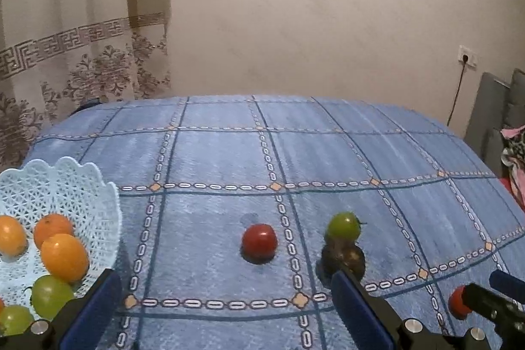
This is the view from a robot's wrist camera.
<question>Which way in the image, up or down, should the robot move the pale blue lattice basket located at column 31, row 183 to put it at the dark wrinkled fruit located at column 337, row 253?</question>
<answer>down</answer>
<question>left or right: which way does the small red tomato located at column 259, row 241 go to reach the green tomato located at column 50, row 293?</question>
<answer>left</answer>
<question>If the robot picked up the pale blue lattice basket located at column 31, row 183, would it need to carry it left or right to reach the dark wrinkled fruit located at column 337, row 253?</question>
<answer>right</answer>
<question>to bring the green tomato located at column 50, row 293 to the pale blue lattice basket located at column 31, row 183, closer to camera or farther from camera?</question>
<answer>farther</answer>
